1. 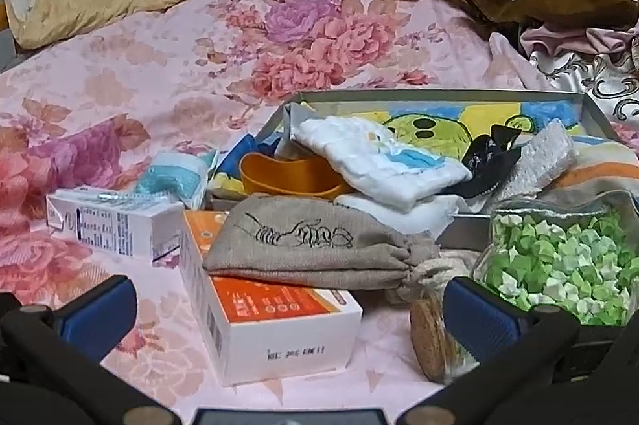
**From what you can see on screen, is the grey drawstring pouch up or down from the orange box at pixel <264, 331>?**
Up.

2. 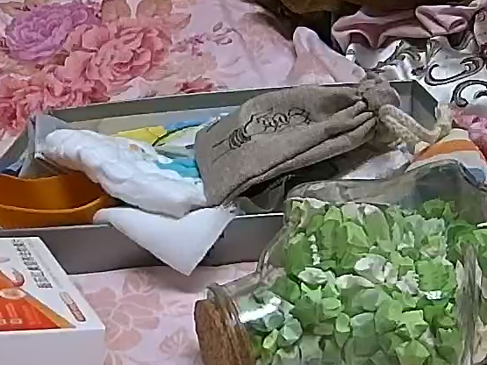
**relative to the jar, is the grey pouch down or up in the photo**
Up.

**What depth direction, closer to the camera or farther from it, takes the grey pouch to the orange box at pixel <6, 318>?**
Closer.

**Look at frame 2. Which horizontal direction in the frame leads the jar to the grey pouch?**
Left.

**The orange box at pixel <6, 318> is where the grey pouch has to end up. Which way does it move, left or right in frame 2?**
Left.

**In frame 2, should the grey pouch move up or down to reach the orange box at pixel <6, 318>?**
Down.

